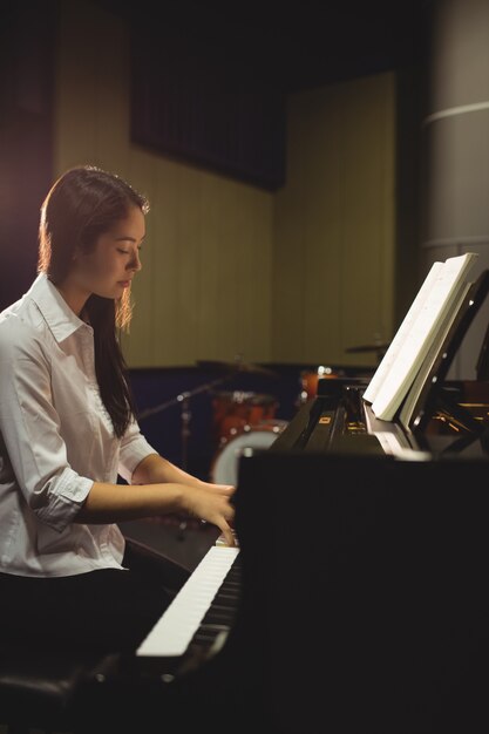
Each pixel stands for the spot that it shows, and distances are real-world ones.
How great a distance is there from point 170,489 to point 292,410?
5.43 m

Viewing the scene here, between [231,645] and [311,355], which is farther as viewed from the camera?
[311,355]

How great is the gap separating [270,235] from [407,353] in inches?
233

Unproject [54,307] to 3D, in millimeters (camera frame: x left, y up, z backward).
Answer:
(439, 137, -1659)

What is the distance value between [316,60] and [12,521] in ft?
19.1

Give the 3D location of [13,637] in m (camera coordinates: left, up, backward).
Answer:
(0.46, -0.54, -1.44)

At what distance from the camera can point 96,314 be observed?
1.96 metres

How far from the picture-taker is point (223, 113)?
644 centimetres

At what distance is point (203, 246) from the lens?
650 cm

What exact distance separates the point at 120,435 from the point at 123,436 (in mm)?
159

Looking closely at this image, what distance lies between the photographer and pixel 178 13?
5402mm

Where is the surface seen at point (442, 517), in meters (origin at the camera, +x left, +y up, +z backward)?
(-0.26, -0.20, -0.94)

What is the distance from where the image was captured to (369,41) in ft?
19.7

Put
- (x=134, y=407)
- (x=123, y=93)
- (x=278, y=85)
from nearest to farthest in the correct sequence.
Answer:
(x=134, y=407) < (x=123, y=93) < (x=278, y=85)

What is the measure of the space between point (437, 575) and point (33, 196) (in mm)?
4572

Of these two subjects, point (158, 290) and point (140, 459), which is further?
point (158, 290)

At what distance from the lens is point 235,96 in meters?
6.53

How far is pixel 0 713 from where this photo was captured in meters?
1.33

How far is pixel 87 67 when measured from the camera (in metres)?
5.32

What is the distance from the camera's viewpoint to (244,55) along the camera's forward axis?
6.20 meters

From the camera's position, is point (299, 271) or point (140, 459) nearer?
point (140, 459)

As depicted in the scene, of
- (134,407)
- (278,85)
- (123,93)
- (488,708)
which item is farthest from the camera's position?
(278,85)

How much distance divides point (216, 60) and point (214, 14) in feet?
2.23
